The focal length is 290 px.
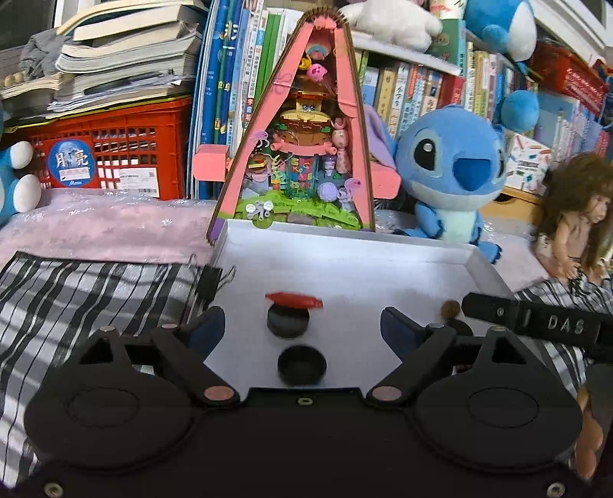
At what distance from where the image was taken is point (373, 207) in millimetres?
284

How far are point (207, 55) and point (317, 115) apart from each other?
16.6cm

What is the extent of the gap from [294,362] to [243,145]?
18.4 cm

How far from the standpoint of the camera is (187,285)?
0.231 metres

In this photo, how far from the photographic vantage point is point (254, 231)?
0.286m

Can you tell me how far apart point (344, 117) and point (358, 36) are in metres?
0.168

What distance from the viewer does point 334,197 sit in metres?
0.285

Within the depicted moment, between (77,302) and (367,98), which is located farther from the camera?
(367,98)

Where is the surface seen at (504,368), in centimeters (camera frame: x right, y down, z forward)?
(5.5, 3.5, 5.8)

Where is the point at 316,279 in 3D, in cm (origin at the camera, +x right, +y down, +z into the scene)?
(1.1, 3.5, 26.5)

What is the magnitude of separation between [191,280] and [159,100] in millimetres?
204

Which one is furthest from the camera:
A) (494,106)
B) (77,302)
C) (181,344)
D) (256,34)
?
(494,106)

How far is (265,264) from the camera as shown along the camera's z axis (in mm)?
270

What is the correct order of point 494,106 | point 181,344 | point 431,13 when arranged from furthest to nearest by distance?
point 494,106, point 431,13, point 181,344

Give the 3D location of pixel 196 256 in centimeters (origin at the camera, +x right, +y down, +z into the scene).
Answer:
(-10.7, 1.6, 27.0)

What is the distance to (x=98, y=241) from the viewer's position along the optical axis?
0.259m

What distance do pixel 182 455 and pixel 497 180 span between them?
1.166 feet

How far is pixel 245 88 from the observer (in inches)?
12.03

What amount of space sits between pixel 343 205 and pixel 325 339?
5.52 inches

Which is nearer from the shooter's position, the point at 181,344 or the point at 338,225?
the point at 181,344

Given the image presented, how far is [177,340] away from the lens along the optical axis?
0.267ft

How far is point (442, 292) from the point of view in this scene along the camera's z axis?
0.274m

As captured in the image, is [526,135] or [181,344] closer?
[181,344]
